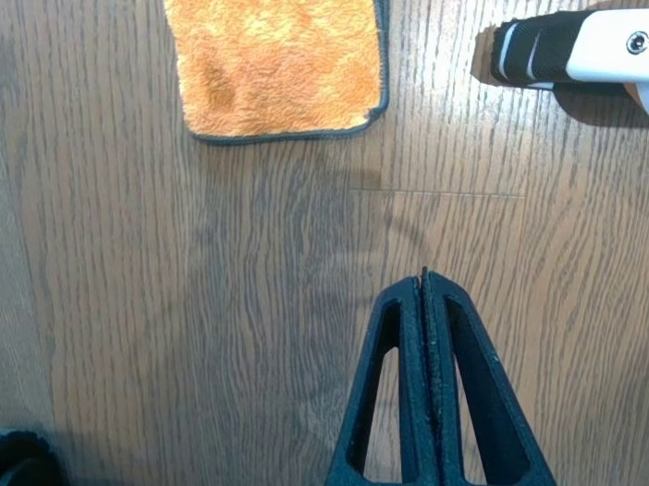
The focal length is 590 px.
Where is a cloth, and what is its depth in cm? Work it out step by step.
Location: (279, 56)
Edge pixels: (176, 63), (386, 62)
Size in the image = √((386 − 176)² + (63 − 62)²) = 210 px
True size ≈ 14.2 cm
Distance from the camera = focal length × true size / size in the image = 590 × 14.2 / 210 = 39.9 cm
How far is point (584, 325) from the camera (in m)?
0.46
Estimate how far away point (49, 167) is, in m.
0.43
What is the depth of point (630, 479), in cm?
51.5
